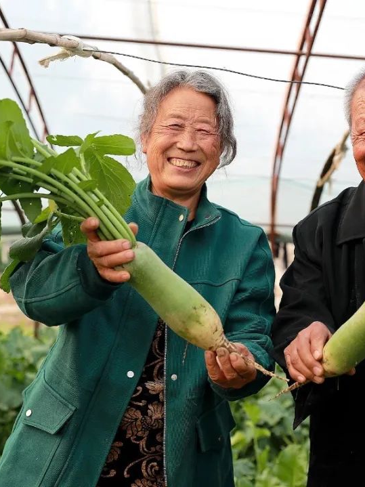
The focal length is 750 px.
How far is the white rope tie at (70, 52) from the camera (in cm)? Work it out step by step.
Edge pixels: (38, 62), (95, 48)
True span: about 21.0 cm
Span in pixels = sqrt((95 - 38)^2 + (62 - 48)^2) = 59 px
Depth = focal length * true span / span in pixels = 750 * 21.0 / 59 = 266.9 cm
